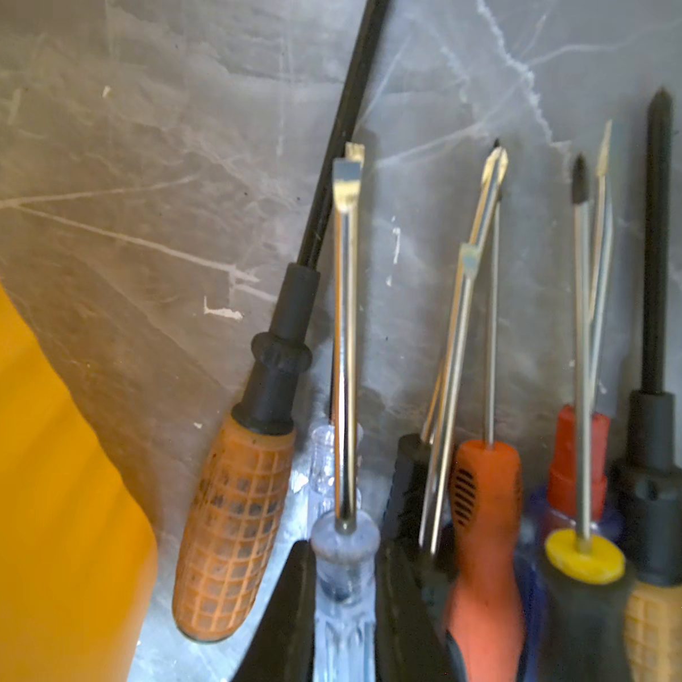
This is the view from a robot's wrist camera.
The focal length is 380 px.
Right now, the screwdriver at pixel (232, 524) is 2.9 centimeters from the gripper tips.
